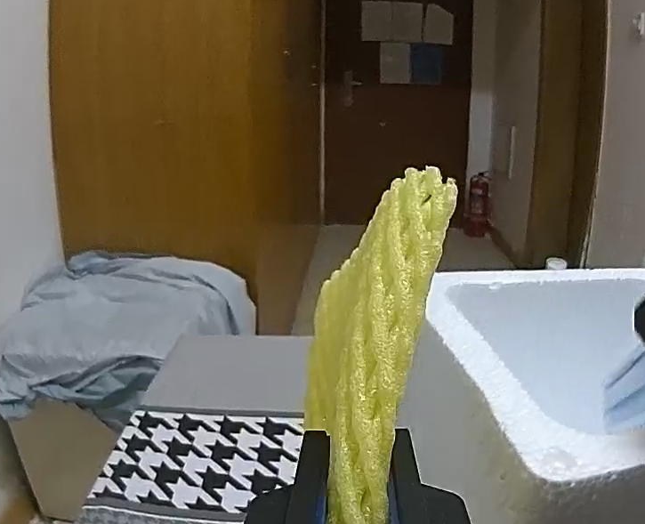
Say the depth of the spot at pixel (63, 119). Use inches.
54.8in or so.
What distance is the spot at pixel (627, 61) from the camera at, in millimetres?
Depth: 1703mm.
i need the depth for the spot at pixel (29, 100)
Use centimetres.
About 127.0cm.
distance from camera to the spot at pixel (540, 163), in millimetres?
Looks like 2737mm.
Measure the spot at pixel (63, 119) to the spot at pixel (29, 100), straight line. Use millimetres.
Around 135mm, point to point.
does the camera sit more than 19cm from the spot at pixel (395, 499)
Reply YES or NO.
NO
